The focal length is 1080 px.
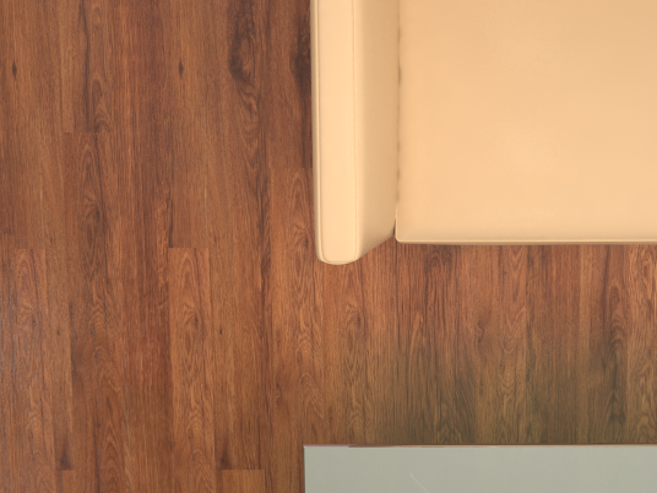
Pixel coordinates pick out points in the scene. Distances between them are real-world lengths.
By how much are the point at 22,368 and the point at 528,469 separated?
1.33 meters

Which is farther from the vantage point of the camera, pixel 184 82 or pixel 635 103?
pixel 184 82

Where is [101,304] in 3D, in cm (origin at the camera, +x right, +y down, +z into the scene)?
(-56, 14, 272)

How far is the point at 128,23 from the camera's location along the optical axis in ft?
8.67

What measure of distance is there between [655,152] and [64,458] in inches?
63.9

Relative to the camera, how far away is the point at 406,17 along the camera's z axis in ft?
7.18

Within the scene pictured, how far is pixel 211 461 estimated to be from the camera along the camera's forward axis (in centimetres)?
273

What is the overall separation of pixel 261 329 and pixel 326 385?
21 cm

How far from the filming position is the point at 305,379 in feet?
8.81

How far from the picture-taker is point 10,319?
2.74 metres

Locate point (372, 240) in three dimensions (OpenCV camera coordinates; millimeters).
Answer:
(79, -10, 1956)

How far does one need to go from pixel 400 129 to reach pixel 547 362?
775 mm

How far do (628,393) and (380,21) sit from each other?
1.19 metres

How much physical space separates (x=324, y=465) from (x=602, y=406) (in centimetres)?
85

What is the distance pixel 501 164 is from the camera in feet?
7.12

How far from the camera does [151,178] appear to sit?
2672 millimetres

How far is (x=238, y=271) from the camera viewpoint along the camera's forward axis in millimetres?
2676

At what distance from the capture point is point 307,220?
265cm

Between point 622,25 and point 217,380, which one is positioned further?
point 217,380

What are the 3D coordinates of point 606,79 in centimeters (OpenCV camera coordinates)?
(56, -34, 214)
